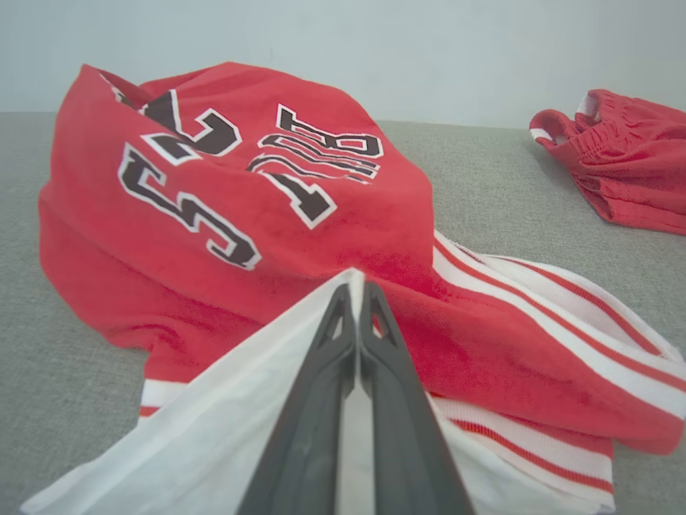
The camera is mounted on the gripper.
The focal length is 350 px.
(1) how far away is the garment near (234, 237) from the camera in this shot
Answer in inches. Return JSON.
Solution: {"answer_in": 4.7}
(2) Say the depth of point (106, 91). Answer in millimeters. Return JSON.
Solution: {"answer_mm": 152}
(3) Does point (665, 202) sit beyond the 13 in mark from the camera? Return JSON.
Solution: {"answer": false}
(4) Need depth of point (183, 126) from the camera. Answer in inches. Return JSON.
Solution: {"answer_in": 7.2}
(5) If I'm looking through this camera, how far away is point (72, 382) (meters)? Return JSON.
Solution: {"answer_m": 0.147}
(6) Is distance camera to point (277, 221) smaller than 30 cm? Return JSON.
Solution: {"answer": true}
